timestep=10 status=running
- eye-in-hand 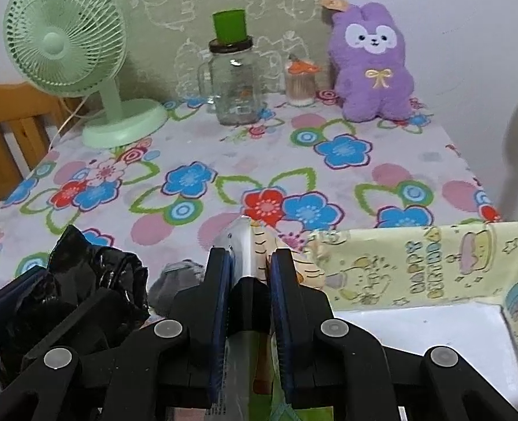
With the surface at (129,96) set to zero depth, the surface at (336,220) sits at -32.0 cm.
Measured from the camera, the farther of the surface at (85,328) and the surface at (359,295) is the surface at (359,295).
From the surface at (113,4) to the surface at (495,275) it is 54.8 cm.
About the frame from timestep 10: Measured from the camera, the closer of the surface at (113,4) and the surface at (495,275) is the surface at (495,275).
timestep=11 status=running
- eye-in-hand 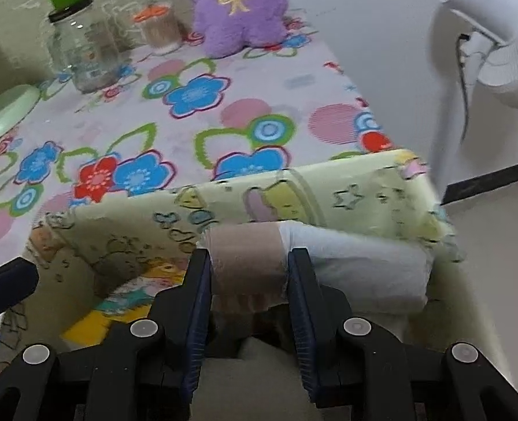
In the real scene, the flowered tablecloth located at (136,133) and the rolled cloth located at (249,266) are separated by 31.1 cm, point to point.
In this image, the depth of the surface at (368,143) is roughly 30.1 cm.
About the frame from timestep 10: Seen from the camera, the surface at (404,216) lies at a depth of 38.0 cm.
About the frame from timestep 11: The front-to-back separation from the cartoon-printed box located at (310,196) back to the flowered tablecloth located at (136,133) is 21.8 cm.
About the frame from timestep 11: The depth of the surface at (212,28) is 43.6 cm.
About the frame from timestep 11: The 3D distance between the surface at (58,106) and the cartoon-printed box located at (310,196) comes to 49.2 cm.
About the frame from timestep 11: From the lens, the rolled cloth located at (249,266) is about 11.9 cm away.
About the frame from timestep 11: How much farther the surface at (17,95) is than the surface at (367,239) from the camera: 37.6 cm.
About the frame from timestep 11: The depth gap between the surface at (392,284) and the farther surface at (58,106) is 35.1 cm.
